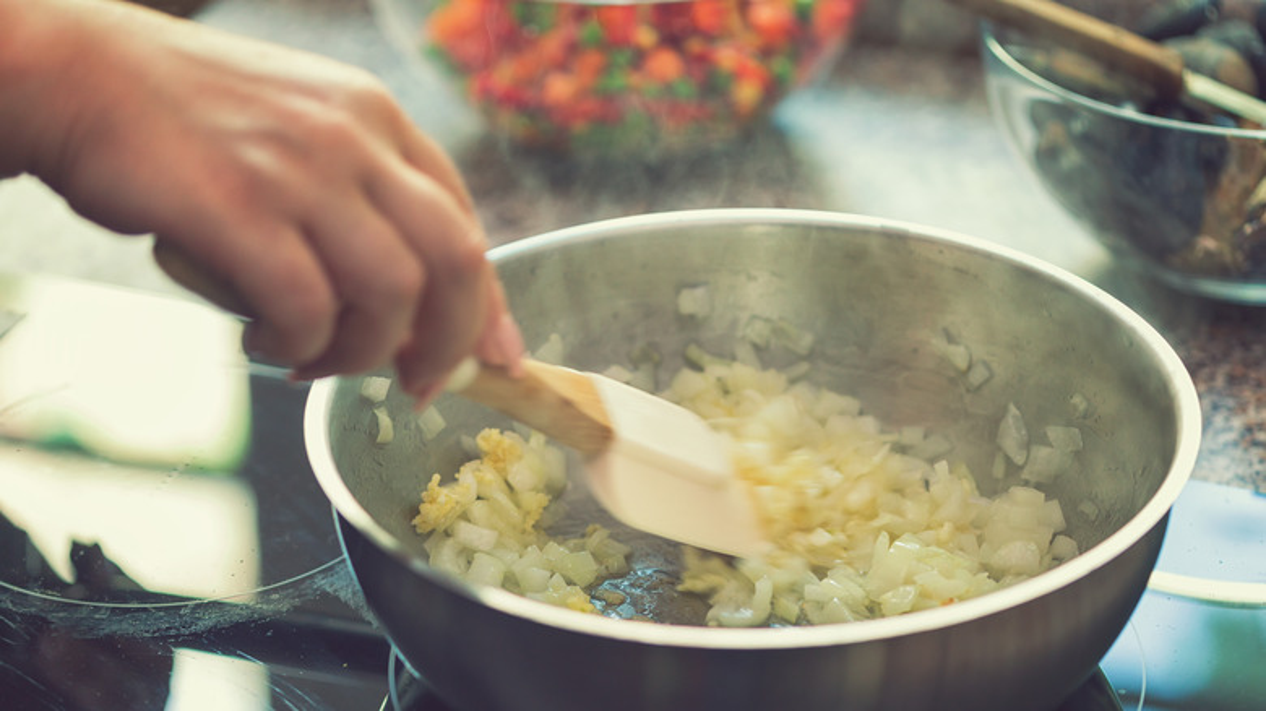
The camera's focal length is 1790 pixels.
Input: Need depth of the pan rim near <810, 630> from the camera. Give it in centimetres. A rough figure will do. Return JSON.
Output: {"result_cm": 44}
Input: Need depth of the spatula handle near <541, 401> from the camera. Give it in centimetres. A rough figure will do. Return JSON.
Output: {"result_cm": 53}
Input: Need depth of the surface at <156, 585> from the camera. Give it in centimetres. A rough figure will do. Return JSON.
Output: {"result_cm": 61}
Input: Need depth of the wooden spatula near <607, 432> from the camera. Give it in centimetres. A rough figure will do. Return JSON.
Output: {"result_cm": 55}
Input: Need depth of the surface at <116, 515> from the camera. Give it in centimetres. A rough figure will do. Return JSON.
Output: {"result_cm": 64}
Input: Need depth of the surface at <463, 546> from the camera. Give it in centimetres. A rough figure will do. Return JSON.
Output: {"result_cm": 59}
